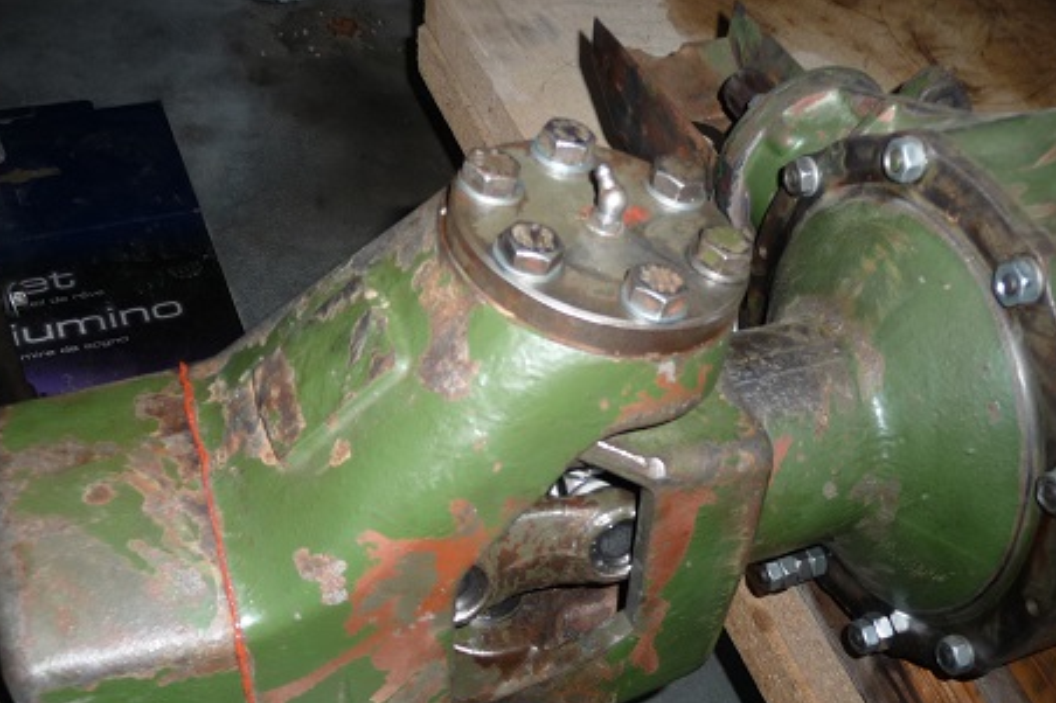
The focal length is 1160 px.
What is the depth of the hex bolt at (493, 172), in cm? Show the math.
Edge pixels: (457, 176), (520, 176)
True size: about 2.1 cm
Apparent size = 520 - 457 = 63 px
Depth = focal length * true size / apparent size = 1160 * 2.1 / 63 = 38.7 cm
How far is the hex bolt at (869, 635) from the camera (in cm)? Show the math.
Edge pixels: (841, 635), (895, 635)
True size: about 2.9 cm
Apparent size = 895 - 841 = 54 px
Depth = focal length * true size / apparent size = 1160 * 2.9 / 54 = 62.3 cm
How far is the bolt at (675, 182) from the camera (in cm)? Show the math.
Edge pixels: (650, 182), (706, 182)
True size: about 2.0 cm
Apparent size = 706 - 650 = 56 px
Depth = focal length * true size / apparent size = 1160 * 2.0 / 56 = 41.4 cm
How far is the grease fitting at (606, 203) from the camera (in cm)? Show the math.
Edge pixels: (607, 164), (605, 234)
True size: about 2.3 cm
Apparent size = sqrt((607 - 605)^2 + (234 - 164)^2) = 70 px
Depth = focal length * true size / apparent size = 1160 * 2.3 / 70 = 38.1 cm
